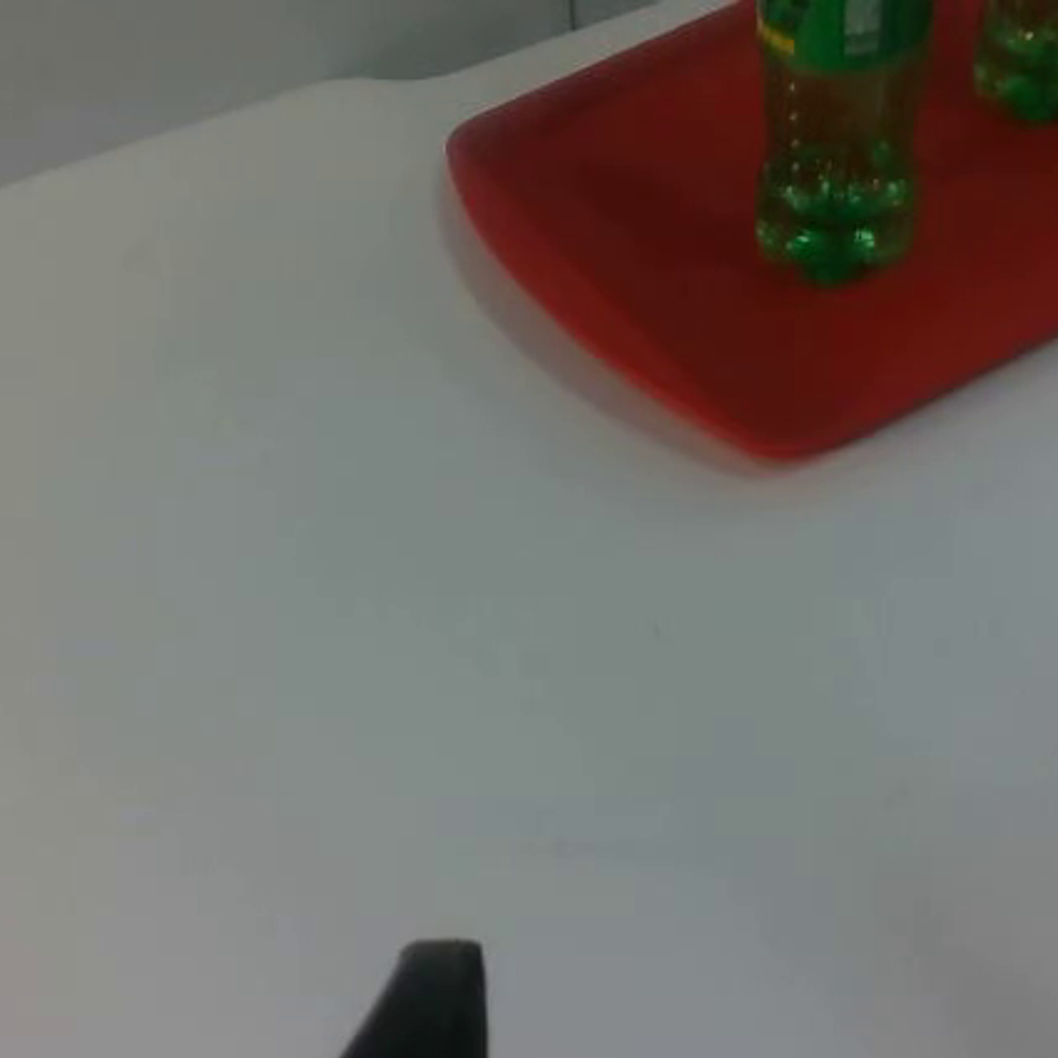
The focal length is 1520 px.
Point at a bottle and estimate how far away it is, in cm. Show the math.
Pixel: (845, 60)
Edge pixels: (768, 140), (913, 142)
Size in pixels = √((913 − 768)² + (142 − 140)²) = 145 px
Real size ≈ 5.3 cm
Distance from the camera = focal length × real size ÷ size in pixels = 1520 × 5.3 ÷ 145 = 55.6 cm
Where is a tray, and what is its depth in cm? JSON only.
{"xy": [606, 185], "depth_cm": 66.0}
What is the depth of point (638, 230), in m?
0.639
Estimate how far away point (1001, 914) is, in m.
0.429
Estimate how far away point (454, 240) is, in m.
0.656
